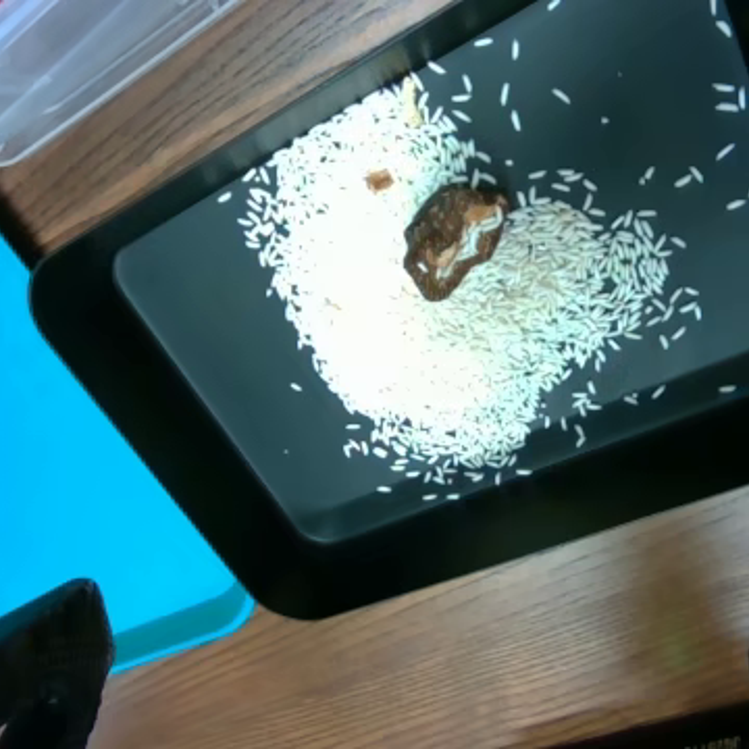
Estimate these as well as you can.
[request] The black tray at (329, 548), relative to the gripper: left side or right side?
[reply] Left
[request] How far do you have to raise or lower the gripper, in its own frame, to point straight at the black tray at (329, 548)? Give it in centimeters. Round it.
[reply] Down by 14 centimeters
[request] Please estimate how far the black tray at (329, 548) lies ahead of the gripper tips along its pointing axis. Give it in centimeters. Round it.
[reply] About 19 centimeters
